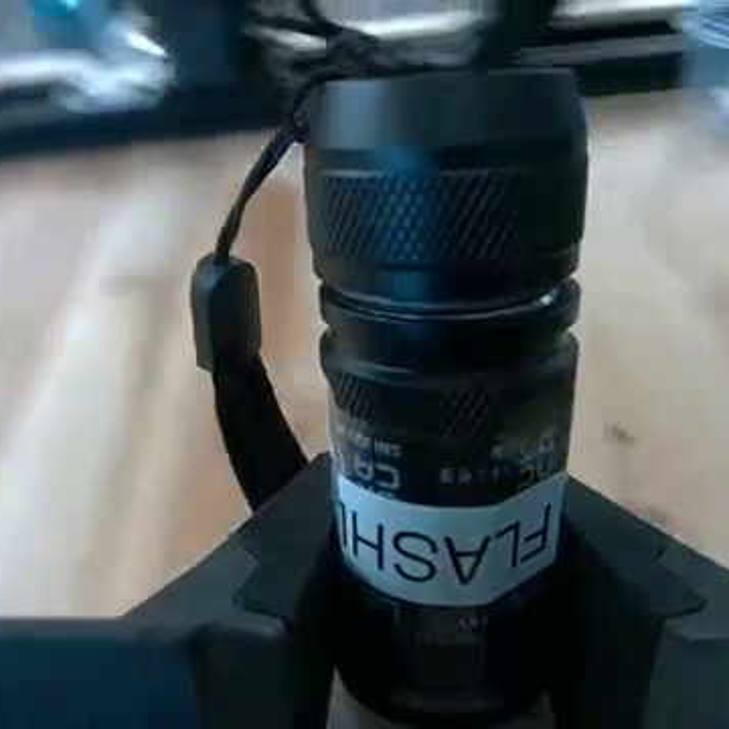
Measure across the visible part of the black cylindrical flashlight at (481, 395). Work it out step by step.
Real size: about 2.6 cm
Opposite edges: (333, 395), (572, 395)
Size in pixels = 572 - 333 = 239 px
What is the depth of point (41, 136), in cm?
37.4
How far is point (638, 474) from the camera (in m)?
0.170
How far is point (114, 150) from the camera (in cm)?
37.3
